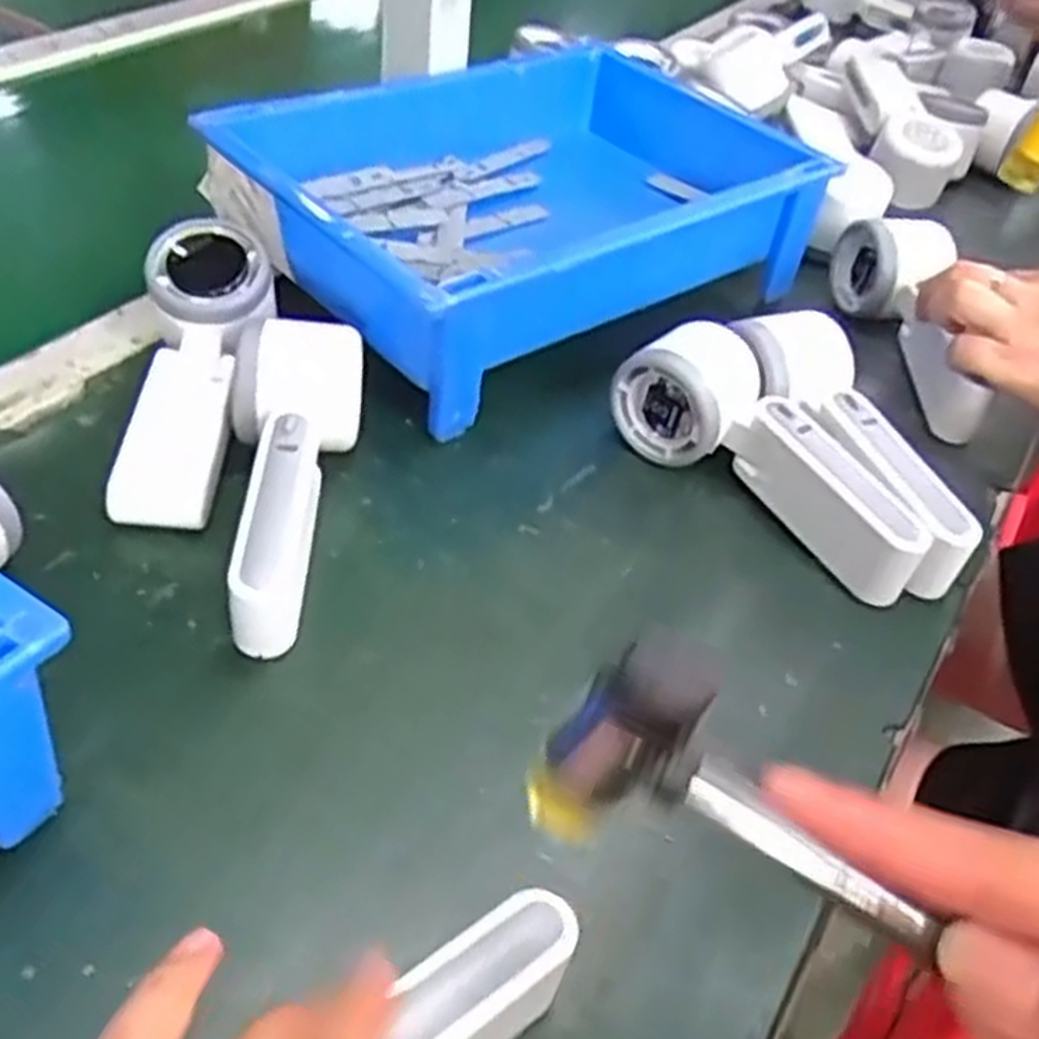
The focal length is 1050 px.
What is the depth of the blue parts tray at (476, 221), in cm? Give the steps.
Endpoints: (271, 262), (838, 167)
Actual size ≈ 33.8 cm
Size in pixels = √((838 − 271)² + (262 − 167)²) = 575 px
Depth = focal length × actual size / size in pixels = 1050 × 33.8 / 575 = 61.7 cm
